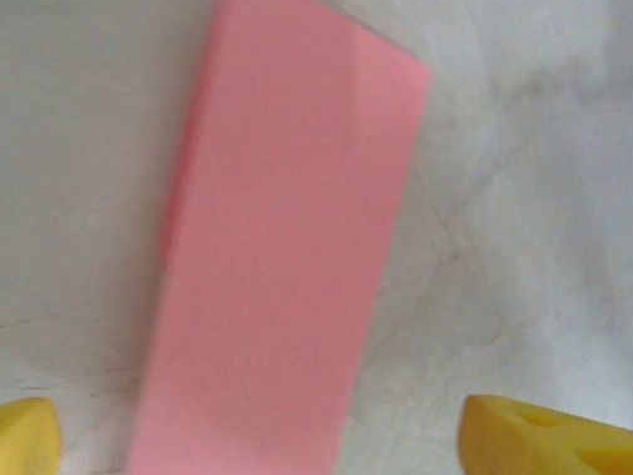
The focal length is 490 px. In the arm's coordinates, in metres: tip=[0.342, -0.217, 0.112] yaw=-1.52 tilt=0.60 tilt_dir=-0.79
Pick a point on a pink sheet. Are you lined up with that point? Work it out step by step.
Pink sheet: at (306, 113)
Where the gripper would land if lowered straight down: (137, 321)
Gap right in the picture: about 0.068 m
Gap up in the picture: about 0.077 m
Picture right, in the arm's axes = (cos(yaw), sin(yaw)) = (cos(-1.52), sin(-1.52)) = (0.051, -0.999)
Picture up, in the arm's axes = (-sin(yaw), cos(yaw)) = (0.999, 0.051)
Move = gap right * picture right + gap up * picture up = 0.068 * (0.051, -0.999) + 0.077 * (0.999, 0.051) = (0.080, -0.064) m
New position = tip + move = (0.342, -0.217) + (0.080, -0.064) = (0.422, -0.281) m
Distance to move = sqrt(0.080^2 + (-0.064)^2) = 0.102 m
Lined up (within 0.02 m)? 0.102 >= 0.02, so no
